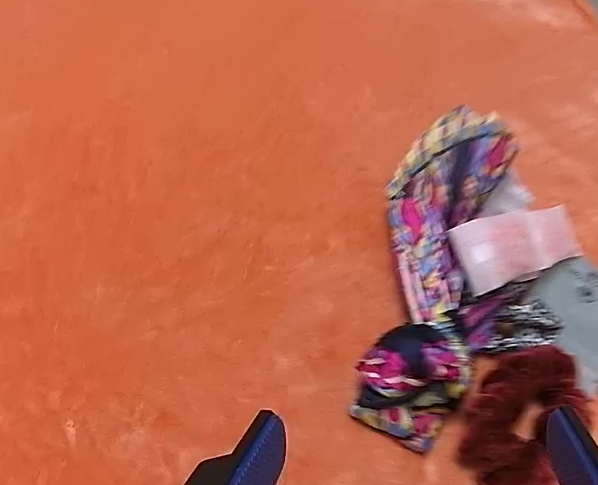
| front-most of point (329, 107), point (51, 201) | point (51, 201) |
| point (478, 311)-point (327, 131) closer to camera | point (478, 311) |
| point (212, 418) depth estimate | 209 mm |
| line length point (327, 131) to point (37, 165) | 232 mm |
